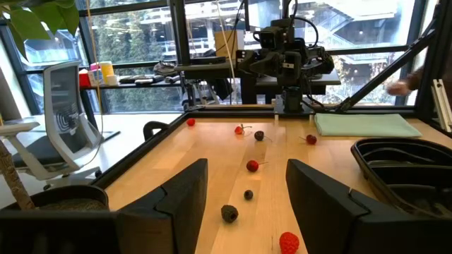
Distance from the claw tips to the black tupperware near (405, 164) is estimated at 16 in.
In the gripper's forward direction, the gap from the tips to the red berry near (251, 165) measures 13 in.
The dark berry near (248, 193) sits 12 in from the gripper's fingertips.
